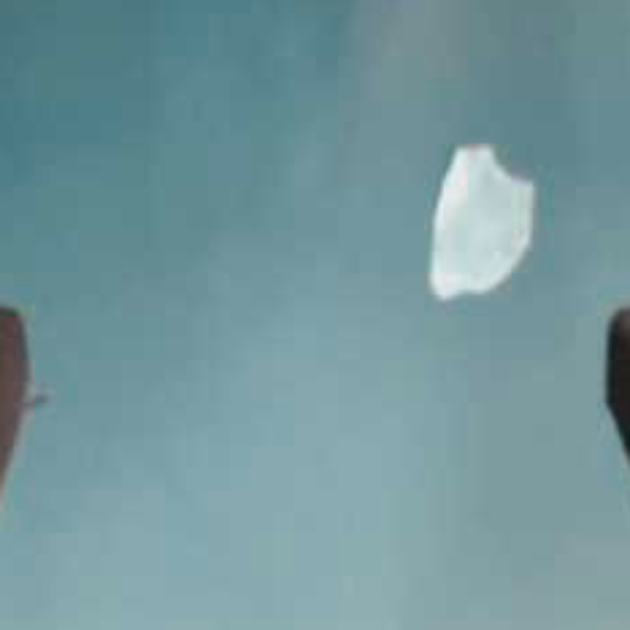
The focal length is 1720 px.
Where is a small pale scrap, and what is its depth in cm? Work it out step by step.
Location: (482, 223)
Endpoints: (475, 296), (491, 146)
Size in pixels = sqrt((491 - 475)**2 + (296 - 146)**2) = 151 px
Physical size ~ 1.8 cm
Depth = focal length * physical size / size in pixels = 1720 * 1.8 / 151 = 20.5 cm
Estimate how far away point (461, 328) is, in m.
0.209
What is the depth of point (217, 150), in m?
0.209
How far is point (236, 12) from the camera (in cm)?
21.0
